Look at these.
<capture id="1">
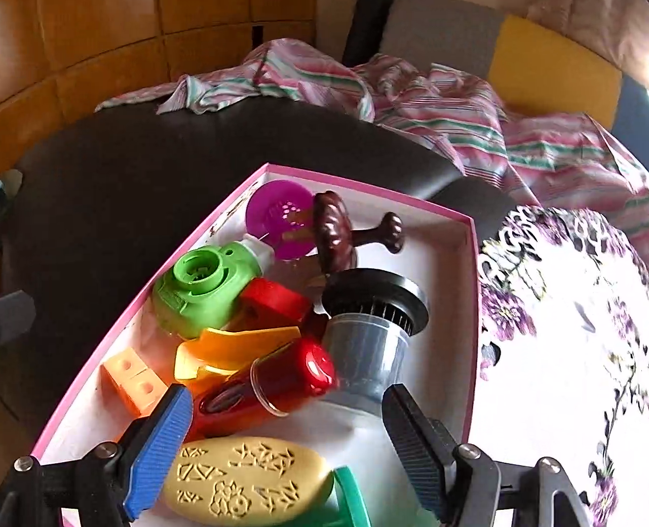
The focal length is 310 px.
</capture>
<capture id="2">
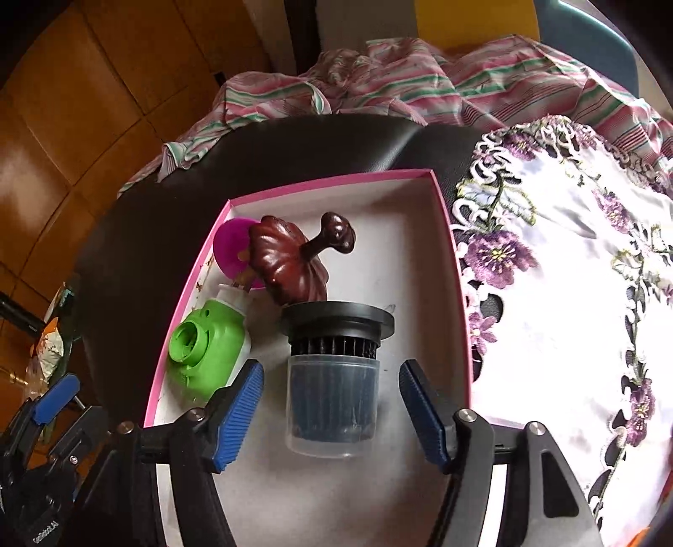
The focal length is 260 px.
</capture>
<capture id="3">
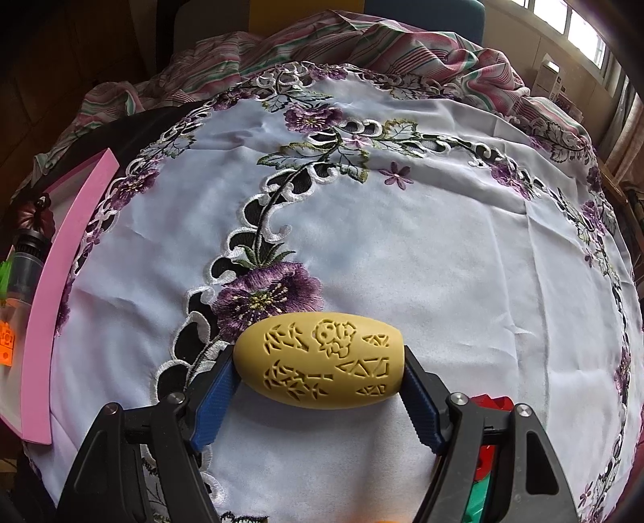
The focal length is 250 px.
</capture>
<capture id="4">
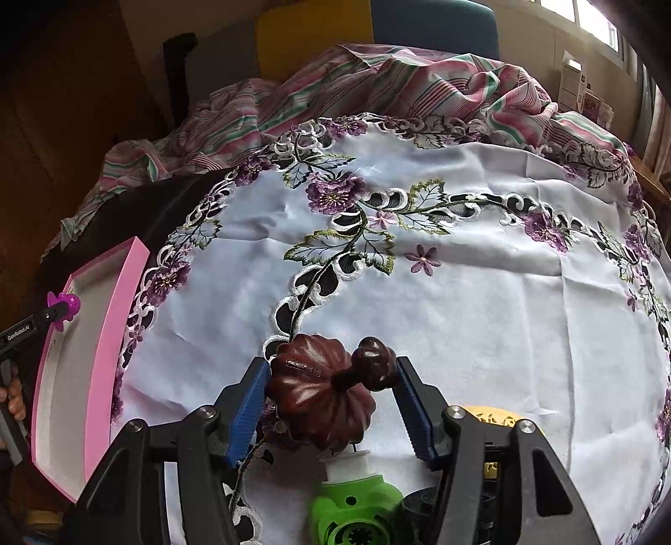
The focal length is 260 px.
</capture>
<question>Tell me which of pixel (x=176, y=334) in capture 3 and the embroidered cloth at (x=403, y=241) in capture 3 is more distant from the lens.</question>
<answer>Of pixel (x=176, y=334) in capture 3 and the embroidered cloth at (x=403, y=241) in capture 3, the one farther from the camera is the embroidered cloth at (x=403, y=241) in capture 3.</answer>
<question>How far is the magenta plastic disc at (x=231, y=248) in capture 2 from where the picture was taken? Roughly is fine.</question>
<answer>The range from the camera to the magenta plastic disc at (x=231, y=248) in capture 2 is 176 millimeters.</answer>
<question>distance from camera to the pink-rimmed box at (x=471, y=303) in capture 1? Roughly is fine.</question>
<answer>The camera is separated from the pink-rimmed box at (x=471, y=303) in capture 1 by 179 millimeters.</answer>
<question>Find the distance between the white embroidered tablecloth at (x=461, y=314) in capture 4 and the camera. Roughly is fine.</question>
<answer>The white embroidered tablecloth at (x=461, y=314) in capture 4 sits 168 millimeters from the camera.</answer>
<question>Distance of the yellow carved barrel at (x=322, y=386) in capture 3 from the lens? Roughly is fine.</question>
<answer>From the lens, the yellow carved barrel at (x=322, y=386) in capture 3 is about 88 millimeters away.</answer>
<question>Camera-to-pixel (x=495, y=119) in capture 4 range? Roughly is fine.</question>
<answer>Looking through the camera, pixel (x=495, y=119) in capture 4 is about 248 millimeters away.</answer>
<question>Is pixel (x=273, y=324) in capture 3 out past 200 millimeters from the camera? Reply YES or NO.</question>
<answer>NO</answer>
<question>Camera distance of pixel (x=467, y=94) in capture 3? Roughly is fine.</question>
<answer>Relative to the camera, pixel (x=467, y=94) in capture 3 sits at a depth of 238 millimeters.</answer>
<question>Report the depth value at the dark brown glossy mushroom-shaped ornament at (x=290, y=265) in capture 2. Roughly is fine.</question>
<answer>The range from the camera to the dark brown glossy mushroom-shaped ornament at (x=290, y=265) in capture 2 is 136 millimeters.</answer>
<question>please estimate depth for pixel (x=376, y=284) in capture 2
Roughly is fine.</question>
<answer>Relative to the camera, pixel (x=376, y=284) in capture 2 sits at a depth of 166 millimeters.</answer>
